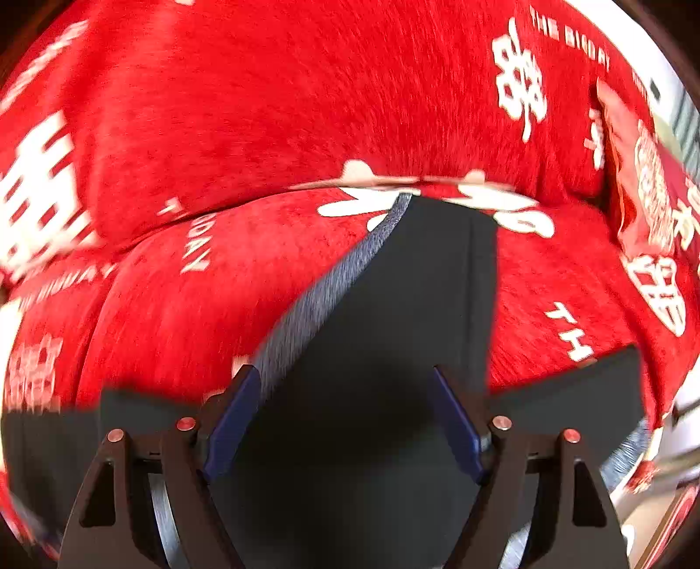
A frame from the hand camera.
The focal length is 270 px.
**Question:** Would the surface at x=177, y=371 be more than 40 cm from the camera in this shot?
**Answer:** Nope.

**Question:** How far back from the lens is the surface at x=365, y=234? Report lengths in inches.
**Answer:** 12.1 in.

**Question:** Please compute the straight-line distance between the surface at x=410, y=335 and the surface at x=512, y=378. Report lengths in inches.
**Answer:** 4.1 in.

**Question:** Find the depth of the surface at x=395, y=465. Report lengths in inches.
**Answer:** 5.6 in.

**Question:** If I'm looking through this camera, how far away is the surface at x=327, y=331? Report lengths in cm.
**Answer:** 20.6 cm.

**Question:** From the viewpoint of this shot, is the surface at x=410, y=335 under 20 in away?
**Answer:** Yep.

